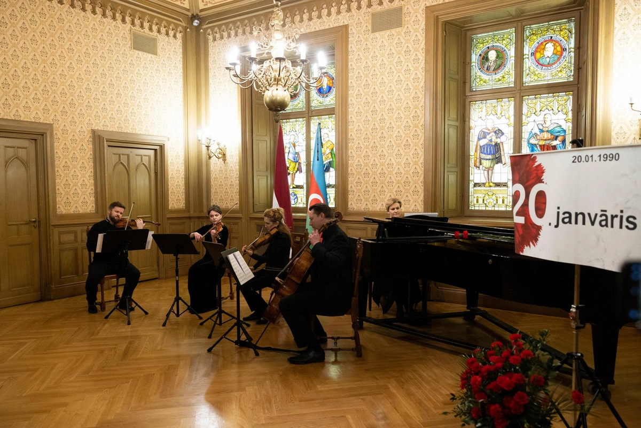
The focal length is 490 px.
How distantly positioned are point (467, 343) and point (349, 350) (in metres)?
1.09

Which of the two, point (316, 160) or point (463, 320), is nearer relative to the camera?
point (463, 320)

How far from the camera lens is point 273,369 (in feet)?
13.5

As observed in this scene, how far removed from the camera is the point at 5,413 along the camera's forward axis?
10.9 ft

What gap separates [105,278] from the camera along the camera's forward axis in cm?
612

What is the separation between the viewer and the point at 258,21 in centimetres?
807

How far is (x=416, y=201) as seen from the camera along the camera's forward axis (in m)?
6.67

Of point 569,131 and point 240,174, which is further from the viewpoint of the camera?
point 240,174

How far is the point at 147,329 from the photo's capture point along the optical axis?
209 inches

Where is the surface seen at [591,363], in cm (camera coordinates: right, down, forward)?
(232, 128, 416)

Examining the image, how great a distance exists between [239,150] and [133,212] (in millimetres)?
2027

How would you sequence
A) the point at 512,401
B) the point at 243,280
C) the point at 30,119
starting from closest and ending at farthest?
the point at 512,401 → the point at 243,280 → the point at 30,119

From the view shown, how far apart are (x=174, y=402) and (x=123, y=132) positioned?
5.30 meters

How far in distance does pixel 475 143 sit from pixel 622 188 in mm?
5220

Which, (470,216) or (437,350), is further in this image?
(470,216)

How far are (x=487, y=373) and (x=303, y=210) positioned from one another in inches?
256

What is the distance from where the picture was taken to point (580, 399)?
2053 millimetres

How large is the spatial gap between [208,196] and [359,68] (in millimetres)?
3609

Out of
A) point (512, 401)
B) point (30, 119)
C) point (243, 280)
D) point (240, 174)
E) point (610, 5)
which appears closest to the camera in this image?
point (512, 401)

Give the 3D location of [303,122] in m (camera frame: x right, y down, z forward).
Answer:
(-0.30, -1.60, 8.48)

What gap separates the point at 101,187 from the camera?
7.37 m

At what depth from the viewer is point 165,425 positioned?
3154 mm

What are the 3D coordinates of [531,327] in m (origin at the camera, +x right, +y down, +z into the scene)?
(2.31, 1.23, 5.32)
